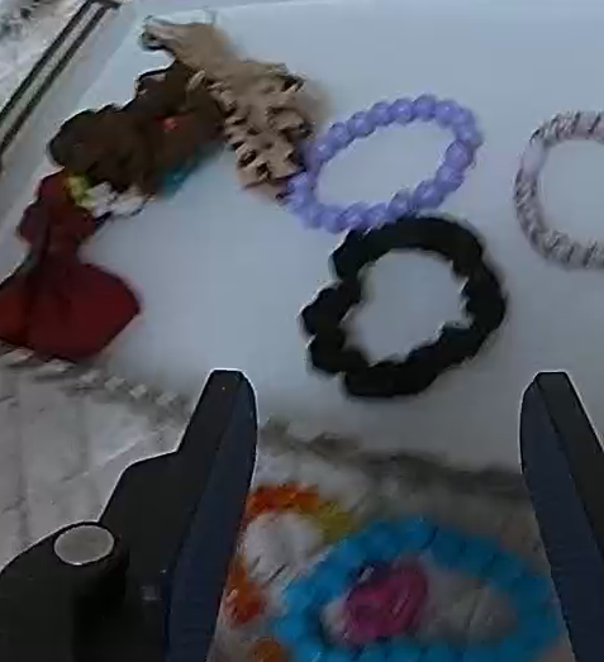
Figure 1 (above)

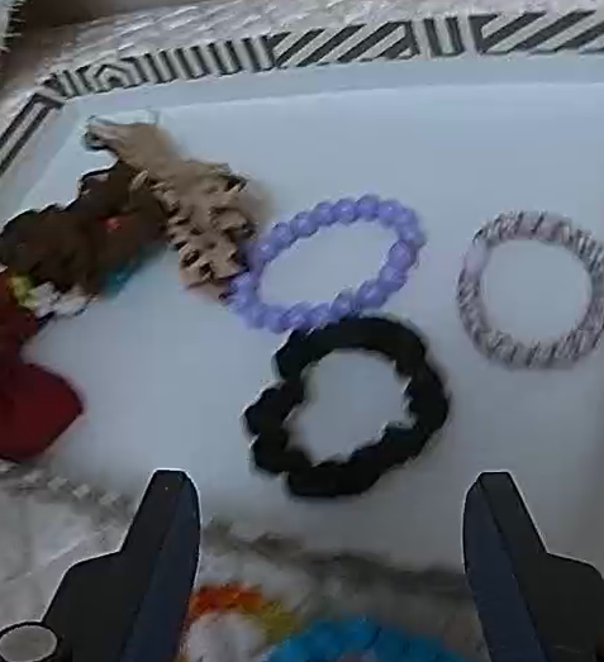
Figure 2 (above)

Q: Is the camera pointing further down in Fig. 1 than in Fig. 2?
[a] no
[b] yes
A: [b]
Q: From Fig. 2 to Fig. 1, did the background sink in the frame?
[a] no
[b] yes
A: [a]
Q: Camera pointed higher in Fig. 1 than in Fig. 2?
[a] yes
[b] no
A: [b]
